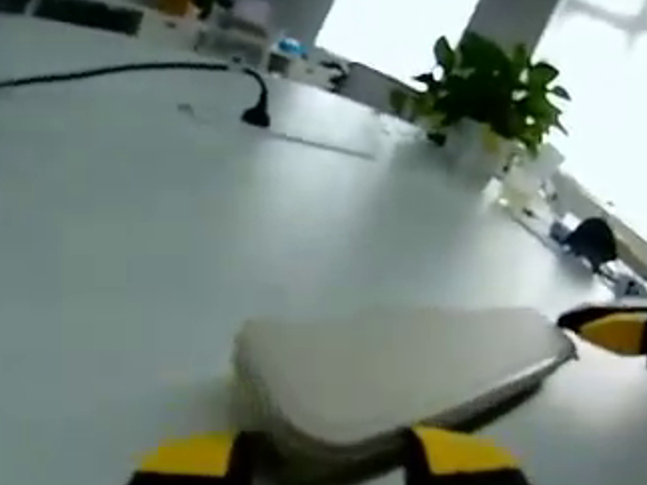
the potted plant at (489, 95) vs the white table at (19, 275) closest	The white table.
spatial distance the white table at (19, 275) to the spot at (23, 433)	2.9 inches.
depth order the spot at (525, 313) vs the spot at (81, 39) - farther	The spot at (81, 39).
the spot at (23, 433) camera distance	3.4 inches.
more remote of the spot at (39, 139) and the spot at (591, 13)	The spot at (591, 13).
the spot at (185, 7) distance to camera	94.2 inches.
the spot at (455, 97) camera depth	36.5 inches.
